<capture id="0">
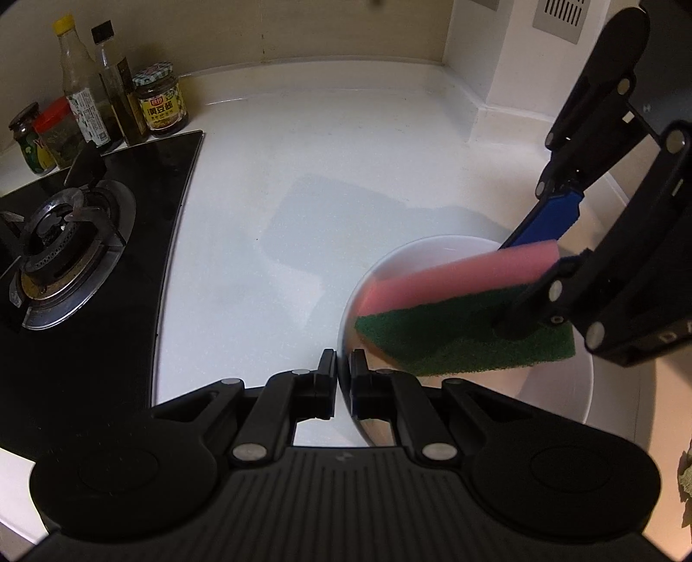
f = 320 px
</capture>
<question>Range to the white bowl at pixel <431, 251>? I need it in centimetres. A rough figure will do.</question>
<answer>About 19 cm.</answer>
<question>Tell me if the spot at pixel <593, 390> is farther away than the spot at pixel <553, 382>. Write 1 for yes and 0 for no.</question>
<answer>1</answer>
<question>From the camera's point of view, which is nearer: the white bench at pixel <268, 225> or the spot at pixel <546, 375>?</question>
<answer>That's the spot at pixel <546, 375>.</answer>
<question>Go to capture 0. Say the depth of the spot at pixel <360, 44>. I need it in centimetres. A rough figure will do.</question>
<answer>I'd estimate 38 cm.</answer>
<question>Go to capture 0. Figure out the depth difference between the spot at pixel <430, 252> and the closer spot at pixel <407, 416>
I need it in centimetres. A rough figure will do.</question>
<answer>About 12 cm.</answer>
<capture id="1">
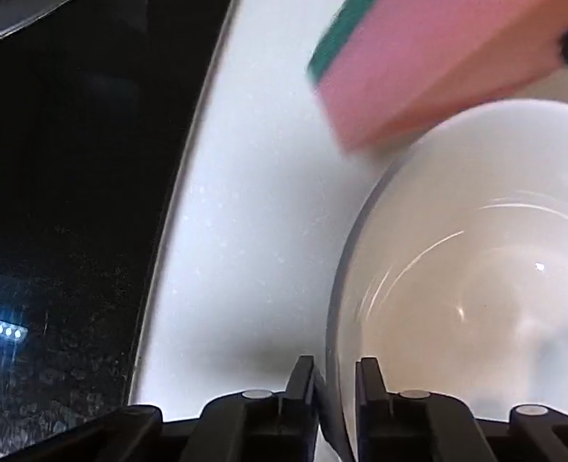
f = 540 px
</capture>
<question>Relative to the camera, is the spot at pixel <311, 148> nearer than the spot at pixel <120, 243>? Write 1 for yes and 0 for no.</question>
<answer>0</answer>
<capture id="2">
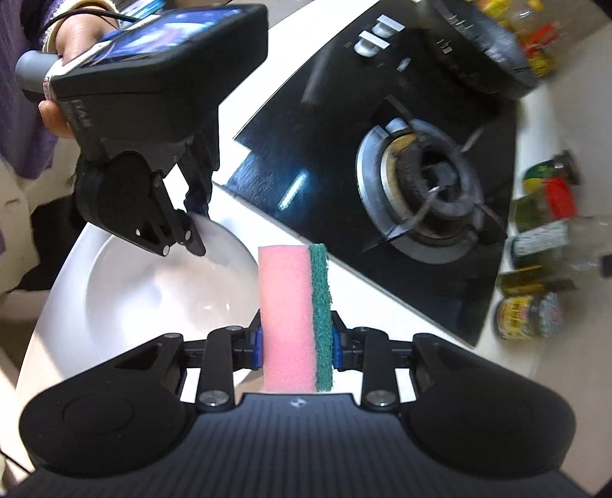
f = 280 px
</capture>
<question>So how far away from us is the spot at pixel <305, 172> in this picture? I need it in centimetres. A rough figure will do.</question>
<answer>About 30 cm from the camera.</answer>
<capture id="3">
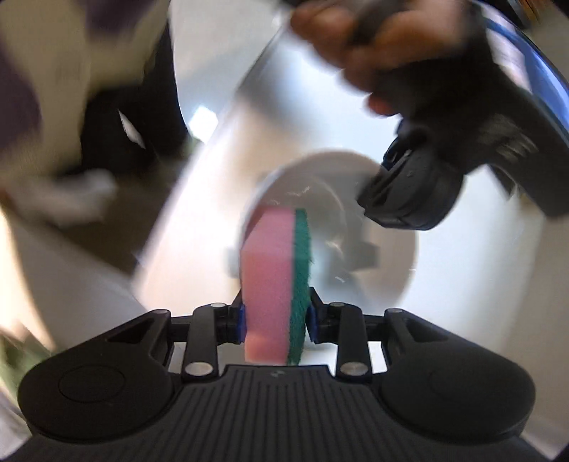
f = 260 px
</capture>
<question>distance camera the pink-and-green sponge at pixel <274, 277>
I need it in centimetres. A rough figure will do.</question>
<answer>Roughly 11 cm from the viewpoint.</answer>
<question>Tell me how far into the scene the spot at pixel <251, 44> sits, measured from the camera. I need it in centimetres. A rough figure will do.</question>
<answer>Roughly 101 cm from the viewpoint.</answer>
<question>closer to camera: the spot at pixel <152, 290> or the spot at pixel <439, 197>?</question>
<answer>The spot at pixel <439, 197> is nearer.</answer>
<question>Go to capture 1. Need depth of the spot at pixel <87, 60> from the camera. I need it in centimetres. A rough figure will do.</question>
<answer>Close to 20 cm.</answer>
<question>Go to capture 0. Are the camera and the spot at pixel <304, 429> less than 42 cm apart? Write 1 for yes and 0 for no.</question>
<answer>1</answer>
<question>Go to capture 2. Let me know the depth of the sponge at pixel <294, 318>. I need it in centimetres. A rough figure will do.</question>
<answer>Close to 11 cm.</answer>
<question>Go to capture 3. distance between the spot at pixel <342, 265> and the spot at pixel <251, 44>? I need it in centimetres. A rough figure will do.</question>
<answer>Approximately 118 cm.</answer>
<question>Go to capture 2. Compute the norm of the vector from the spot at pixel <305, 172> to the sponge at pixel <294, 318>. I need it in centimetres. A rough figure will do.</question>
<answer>22 cm or so.</answer>
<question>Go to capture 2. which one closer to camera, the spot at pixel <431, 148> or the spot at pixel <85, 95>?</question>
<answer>I'd say the spot at pixel <85, 95>.</answer>
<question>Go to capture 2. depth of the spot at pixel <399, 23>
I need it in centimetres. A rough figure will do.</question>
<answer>Around 41 cm.</answer>
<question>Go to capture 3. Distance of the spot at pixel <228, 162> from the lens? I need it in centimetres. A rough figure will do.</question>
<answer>25 cm.</answer>
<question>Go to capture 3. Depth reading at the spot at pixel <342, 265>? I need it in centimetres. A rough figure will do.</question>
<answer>The depth is 27 cm.</answer>
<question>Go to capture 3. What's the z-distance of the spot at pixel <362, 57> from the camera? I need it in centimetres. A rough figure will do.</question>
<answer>Somewhere near 10 cm.</answer>
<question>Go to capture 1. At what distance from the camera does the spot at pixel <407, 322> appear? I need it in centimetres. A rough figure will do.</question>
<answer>17 cm or so.</answer>
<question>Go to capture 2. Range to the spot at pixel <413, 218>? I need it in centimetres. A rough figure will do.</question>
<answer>Maybe 29 cm.</answer>
